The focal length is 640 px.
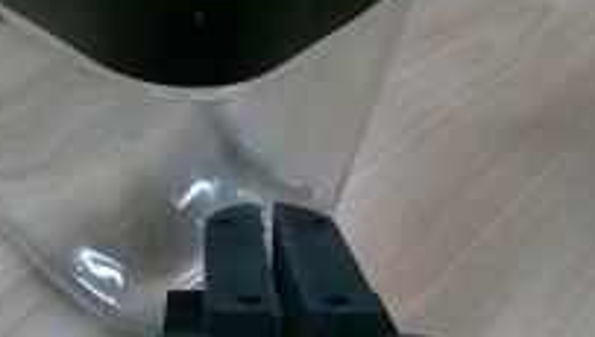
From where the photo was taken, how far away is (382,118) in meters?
0.274

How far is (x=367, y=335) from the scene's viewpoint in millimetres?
80

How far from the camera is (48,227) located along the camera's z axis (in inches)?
7.84

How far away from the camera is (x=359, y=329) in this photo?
8.0 cm

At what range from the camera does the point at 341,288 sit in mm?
85

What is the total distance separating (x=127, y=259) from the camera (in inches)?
7.68

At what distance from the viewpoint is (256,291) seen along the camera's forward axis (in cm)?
8.6

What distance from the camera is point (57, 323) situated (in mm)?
181
